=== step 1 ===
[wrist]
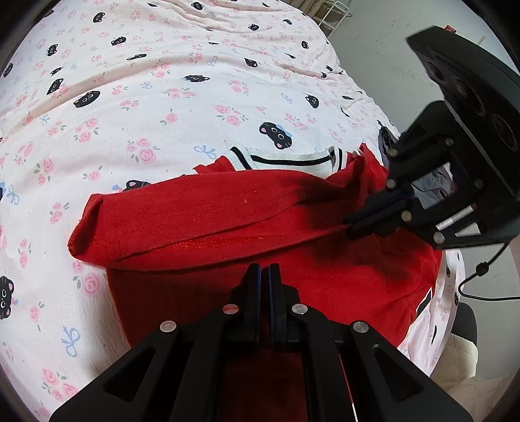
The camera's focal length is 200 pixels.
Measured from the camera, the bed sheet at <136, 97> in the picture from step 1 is 5.4 inches away.
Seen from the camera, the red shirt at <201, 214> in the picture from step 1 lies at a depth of 3.9 inches.
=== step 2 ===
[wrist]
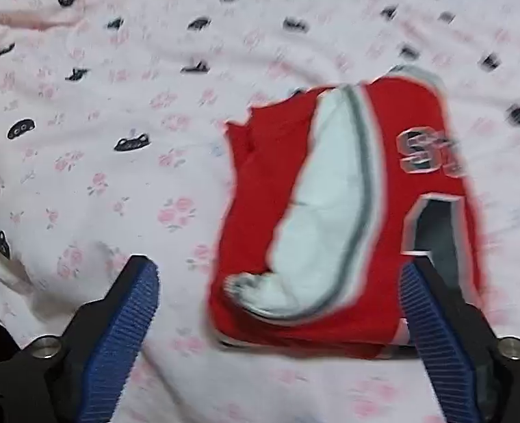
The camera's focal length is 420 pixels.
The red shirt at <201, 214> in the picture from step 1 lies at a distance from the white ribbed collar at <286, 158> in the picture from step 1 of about 4.0 inches.
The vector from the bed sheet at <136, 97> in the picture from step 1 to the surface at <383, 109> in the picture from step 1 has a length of 59.7 inches.
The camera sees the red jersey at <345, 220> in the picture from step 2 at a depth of 9.0 inches.
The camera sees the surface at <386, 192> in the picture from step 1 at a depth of 4.6 inches.
